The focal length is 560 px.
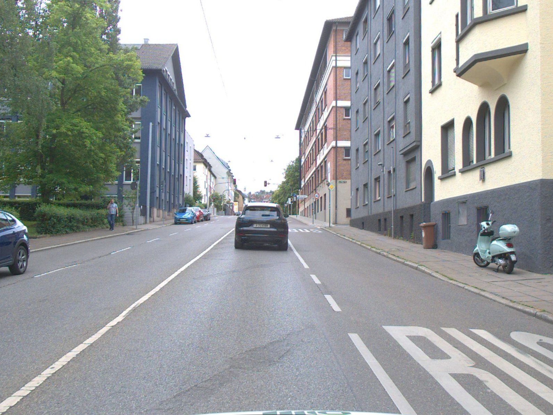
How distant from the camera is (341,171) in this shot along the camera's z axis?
175 feet

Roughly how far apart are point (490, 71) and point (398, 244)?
9570 mm

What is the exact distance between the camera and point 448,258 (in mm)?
16918

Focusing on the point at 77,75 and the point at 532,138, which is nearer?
the point at 532,138

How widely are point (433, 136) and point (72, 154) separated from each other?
21992 mm

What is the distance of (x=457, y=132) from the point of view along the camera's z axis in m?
19.0

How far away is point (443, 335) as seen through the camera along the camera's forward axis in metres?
7.00

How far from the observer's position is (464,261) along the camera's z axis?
618 inches

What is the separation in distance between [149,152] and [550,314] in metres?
44.2

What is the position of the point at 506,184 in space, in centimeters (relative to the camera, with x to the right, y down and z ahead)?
(624, -59, 1513)

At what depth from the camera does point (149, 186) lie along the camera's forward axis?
162 feet

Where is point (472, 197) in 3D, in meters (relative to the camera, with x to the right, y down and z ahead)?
(6.11, -0.29, 17.34)

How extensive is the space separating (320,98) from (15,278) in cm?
5574

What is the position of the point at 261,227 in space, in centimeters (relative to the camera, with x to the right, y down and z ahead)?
(-54, 66, 1946)

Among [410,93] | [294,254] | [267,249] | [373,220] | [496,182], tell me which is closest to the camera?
[496,182]

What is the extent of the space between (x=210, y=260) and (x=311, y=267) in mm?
3191

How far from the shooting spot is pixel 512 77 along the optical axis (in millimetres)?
14814

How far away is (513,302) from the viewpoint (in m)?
9.73

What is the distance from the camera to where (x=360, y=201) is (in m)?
38.2

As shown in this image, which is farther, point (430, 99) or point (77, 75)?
point (77, 75)

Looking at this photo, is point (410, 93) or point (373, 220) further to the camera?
point (373, 220)

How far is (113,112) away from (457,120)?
22453 mm

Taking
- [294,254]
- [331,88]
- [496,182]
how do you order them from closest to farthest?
[496,182], [294,254], [331,88]
